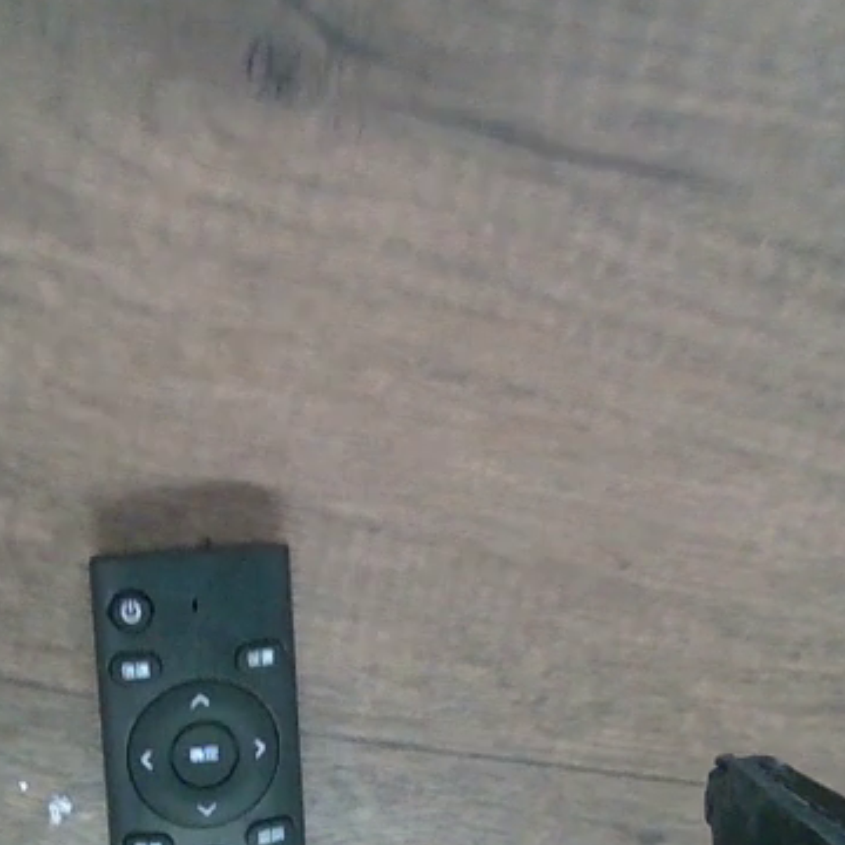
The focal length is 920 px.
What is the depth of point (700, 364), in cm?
21.0
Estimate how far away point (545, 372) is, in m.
0.20
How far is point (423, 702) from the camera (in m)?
0.20
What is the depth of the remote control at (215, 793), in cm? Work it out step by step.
True size ≈ 3.8 cm
Opposite edges: (108, 801), (300, 787)
Size in pixels = √((300 - 108)² + (801 - 787)²) = 193 px
Distance = focal length × true size / size in pixels = 920 × 3.8 / 193 = 18.1 cm
